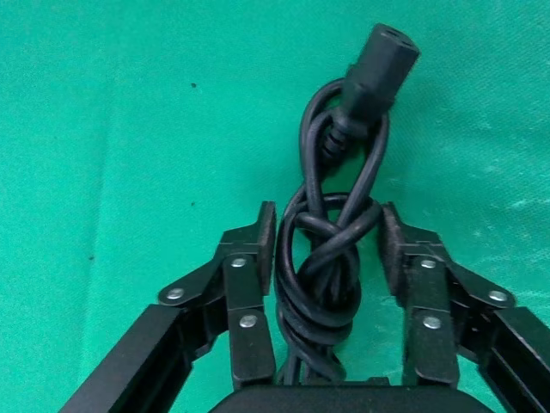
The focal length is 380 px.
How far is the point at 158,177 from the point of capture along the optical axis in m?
0.219

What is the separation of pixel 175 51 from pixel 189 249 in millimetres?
109

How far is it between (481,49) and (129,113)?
7.37 inches

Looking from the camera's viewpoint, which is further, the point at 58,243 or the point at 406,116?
the point at 58,243

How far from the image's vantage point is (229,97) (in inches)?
7.95

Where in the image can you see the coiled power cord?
(327, 259)

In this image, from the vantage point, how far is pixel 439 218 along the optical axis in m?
0.177

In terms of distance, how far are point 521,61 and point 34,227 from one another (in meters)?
0.288

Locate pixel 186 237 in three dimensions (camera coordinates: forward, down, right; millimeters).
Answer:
(217, 17, -50)

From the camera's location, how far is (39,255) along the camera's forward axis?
0.249m

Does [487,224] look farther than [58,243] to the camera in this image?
No

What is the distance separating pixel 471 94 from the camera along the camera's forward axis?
6.62 inches

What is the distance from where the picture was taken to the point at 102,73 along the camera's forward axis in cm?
22.2

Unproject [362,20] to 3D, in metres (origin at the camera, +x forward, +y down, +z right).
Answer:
(0.179, -0.090, 0.043)

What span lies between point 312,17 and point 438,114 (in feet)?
0.259

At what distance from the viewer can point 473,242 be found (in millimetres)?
173

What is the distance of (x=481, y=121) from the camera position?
0.168m
